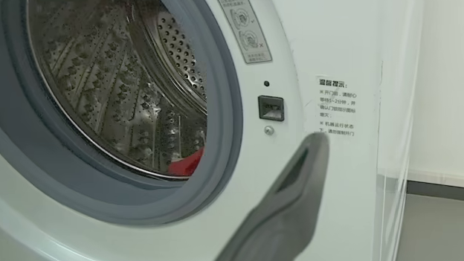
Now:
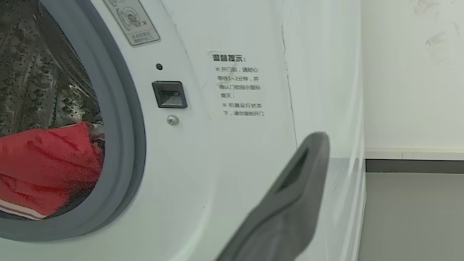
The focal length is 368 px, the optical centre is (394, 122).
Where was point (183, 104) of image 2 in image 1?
[281, 117]
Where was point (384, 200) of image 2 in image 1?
[423, 223]
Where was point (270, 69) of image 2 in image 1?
[366, 96]
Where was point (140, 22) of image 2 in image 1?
[257, 44]
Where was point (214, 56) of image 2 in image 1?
[320, 81]
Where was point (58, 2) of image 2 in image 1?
[190, 21]
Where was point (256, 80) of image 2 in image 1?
[352, 104]
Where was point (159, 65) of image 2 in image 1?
[266, 82]
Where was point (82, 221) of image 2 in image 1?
[168, 211]
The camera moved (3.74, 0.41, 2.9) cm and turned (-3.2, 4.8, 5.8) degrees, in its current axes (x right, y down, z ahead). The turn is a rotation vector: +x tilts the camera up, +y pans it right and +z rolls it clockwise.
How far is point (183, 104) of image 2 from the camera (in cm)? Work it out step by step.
Same point in image 1: (281, 117)
Lens distortion: small
With the camera's turn undone = (281, 117) rotated by (3.2, -4.8, -5.8) degrees = (245, 109)
Parallax in x = 245 - 183 = 62 px
Pixels from centre = 245 - 394 = -149 px
Depth = (focal length × move right - pixels from centre × move ahead) / parallax = (368 × 3.74 - (-149) × 2.9) / 62 = (1376.32 - (-432.1)) / 62 = 1808.42 / 62 = 29.2 cm
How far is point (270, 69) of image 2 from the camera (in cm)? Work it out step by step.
Same point in image 1: (366, 96)
Lens distortion: small
With the camera's turn undone = (366, 96) rotated by (3.2, -4.8, -5.8) degrees = (331, 79)
Parallax in x = 331 - 270 = 61 px
Pixels from centre = 331 - 394 = -63 px
Depth = (focal length × move right - pixels from centre × move ahead) / parallax = (368 × 3.74 - (-63) × 2.9) / 61 = (1376.32 - (-182.7)) / 61 = 1559.02 / 61 = 25.6 cm
